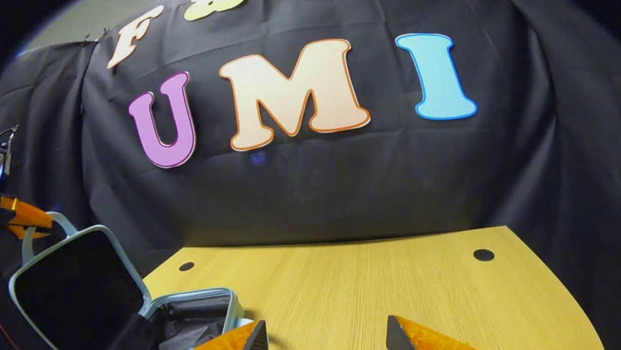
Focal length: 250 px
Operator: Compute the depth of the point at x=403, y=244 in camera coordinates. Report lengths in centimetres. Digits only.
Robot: 60.1
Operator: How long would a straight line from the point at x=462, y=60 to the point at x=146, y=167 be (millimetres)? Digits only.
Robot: 1051
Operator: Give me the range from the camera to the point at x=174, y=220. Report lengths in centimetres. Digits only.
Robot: 75.3
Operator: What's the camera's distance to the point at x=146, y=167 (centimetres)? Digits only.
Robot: 71.2
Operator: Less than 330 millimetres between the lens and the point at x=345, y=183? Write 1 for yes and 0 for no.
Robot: 0
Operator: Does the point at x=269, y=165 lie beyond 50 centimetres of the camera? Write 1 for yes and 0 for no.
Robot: 1
